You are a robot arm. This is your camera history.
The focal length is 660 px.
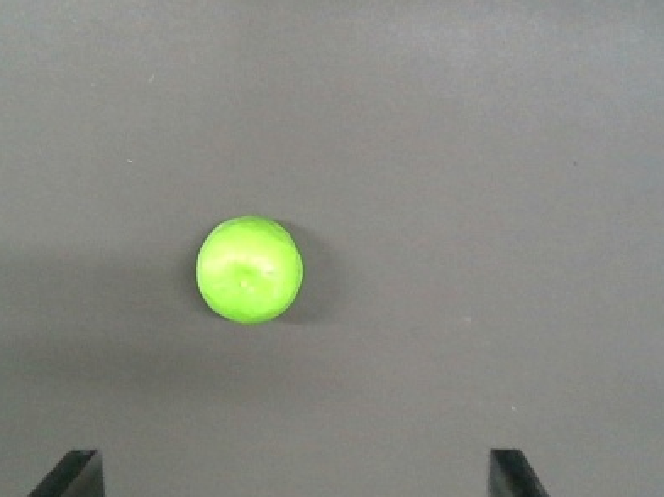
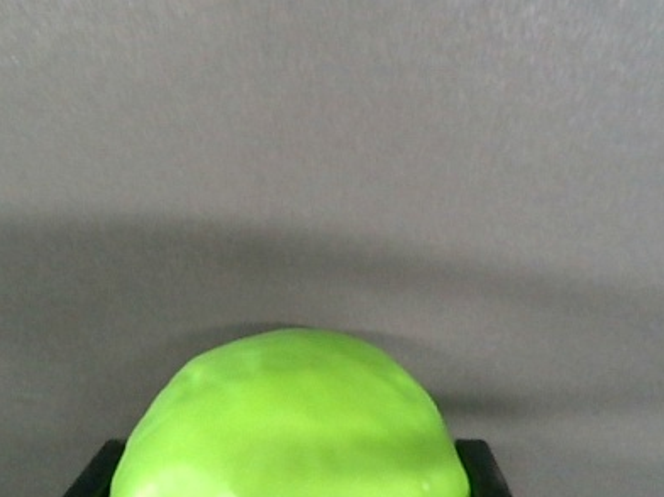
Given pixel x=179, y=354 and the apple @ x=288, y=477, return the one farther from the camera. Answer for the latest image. Pixel x=179, y=354
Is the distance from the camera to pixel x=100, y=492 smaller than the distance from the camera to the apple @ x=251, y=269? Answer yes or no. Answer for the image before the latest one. Yes
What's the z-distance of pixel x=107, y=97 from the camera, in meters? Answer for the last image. Around 0.160m
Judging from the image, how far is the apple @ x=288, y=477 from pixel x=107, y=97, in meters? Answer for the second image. Around 0.101m
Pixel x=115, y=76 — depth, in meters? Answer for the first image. Around 0.487m
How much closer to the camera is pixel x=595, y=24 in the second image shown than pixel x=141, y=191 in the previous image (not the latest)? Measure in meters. 0.352m
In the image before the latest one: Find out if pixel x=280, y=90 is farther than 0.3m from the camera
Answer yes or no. Yes
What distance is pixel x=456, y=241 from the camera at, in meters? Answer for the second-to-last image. Around 0.512m
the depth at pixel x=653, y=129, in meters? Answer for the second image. Around 0.158m
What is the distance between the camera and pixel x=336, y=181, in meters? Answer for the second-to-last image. Around 0.503m
